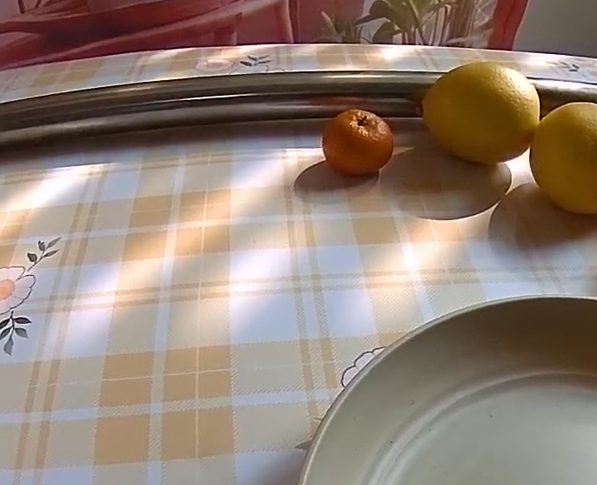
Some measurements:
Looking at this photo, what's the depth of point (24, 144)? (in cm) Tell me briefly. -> The camera is separated from point (24, 144) by 35.6 cm.
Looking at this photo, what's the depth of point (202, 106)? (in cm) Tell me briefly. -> The camera is separated from point (202, 106) by 35.7 cm.
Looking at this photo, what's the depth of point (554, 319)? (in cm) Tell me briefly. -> The camera is separated from point (554, 319) by 21.6 cm.
